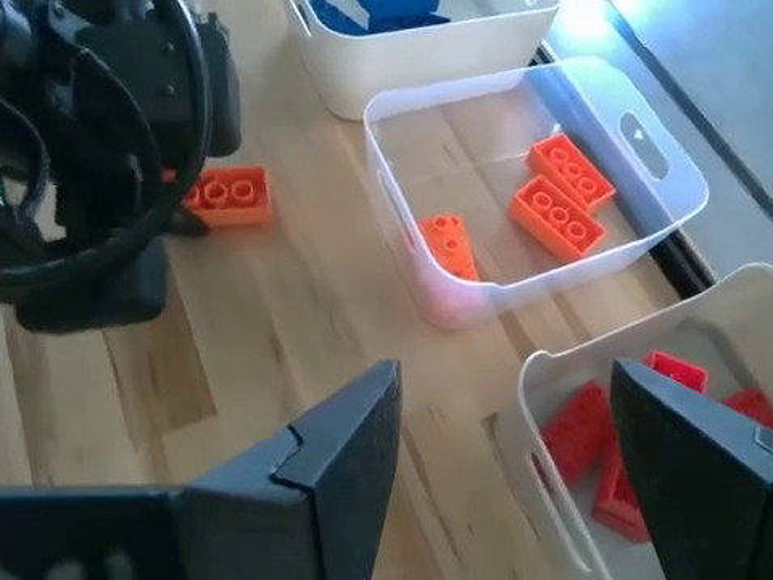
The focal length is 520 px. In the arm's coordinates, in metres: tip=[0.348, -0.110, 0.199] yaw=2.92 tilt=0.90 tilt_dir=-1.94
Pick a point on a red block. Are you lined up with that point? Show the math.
Red block: pixel (578, 429)
Spot straight below the gripper: (415, 511)
Error right in the image: about 0.092 m
Error up in the image: about 0.045 m
Image right, in the arm's axes = (cos(yaw), sin(yaw)) = (cos(2.92), sin(2.92)) = (-0.976, 0.220)
Image up, in the arm's axes = (-sin(yaw), cos(yaw)) = (-0.220, -0.976)
Move = error right * image right + error up * image up = 0.092 * (-0.976, 0.220) + 0.045 * (-0.220, -0.976) = (-0.100, -0.024) m
Target = tip + move = (0.348, -0.110) + (-0.100, -0.024) = (0.248, -0.134) m
Distance to move = sqrt((-0.100)^2 + (-0.024)^2) = 0.103 m
Lined up (within 0.02 m)? 0.103 >= 0.02, so no
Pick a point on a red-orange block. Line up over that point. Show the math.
Red-orange block: pixel (229, 195)
Spot straight below the gripper: (415, 511)
Error right in the image: about -0.135 m
Error up in the image: about 0.190 m
Image right, in the arm's axes = (cos(yaw), sin(yaw)) = (cos(2.92), sin(2.92)) = (-0.976, 0.220)
Image up, in the arm's axes = (-sin(yaw), cos(yaw)) = (-0.220, -0.976)
Move = error right * image right + error up * image up = -0.135 * (-0.976, 0.220) + 0.190 * (-0.220, -0.976) = (0.090, -0.215) m
Target = tip + move = (0.348, -0.110) + (0.090, -0.215) = (0.438, -0.325) m
Distance to move = sqrt(0.090^2 + (-0.215)^2) = 0.233 m
Lined up to begin with (within 0.02 m)? 0.233 >= 0.02, so no
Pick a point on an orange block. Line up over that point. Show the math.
Orange block: pixel (546, 215)
Spot straight below the gripper: (415, 511)
Error right in the image: about 0.084 m
Error up in the image: about 0.199 m
Image right, in the arm's axes = (cos(yaw), sin(yaw)) = (cos(2.92), sin(2.92)) = (-0.976, 0.220)
Image up, in the arm's axes = (-sin(yaw), cos(yaw)) = (-0.220, -0.976)
Move = error right * image right + error up * image up = 0.084 * (-0.976, 0.220) + 0.199 * (-0.220, -0.976) = (-0.126, -0.176) m
Target = tip + move = (0.348, -0.110) + (-0.126, -0.176) = (0.222, -0.286) m
Distance to move = sqrt((-0.126)^2 + (-0.176)^2) = 0.216 m
Lined up to begin with (within 0.02 m)? 0.216 >= 0.02, so no
